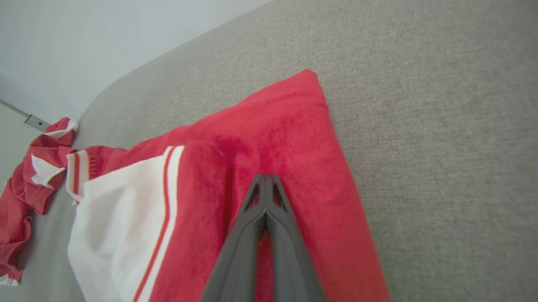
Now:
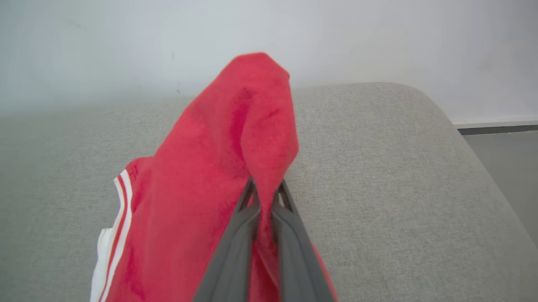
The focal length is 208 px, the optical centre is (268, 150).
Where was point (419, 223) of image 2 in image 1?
out of view
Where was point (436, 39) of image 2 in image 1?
out of view
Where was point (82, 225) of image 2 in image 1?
[289, 56]
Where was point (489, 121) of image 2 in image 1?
out of view
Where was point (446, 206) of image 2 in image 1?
out of view
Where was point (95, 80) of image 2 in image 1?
[227, 15]
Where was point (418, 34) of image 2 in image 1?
out of view
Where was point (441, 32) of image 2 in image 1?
out of view
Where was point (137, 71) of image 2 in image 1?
out of view
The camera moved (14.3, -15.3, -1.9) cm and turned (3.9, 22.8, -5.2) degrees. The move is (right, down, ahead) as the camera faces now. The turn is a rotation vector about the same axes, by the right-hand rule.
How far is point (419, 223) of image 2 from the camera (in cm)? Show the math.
Match in image 1: out of view, so can't triangulate
Depth ~ 20.3 cm
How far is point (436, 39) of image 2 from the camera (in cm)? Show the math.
Match in image 1: out of view, so can't triangulate
Depth ~ 42.5 cm
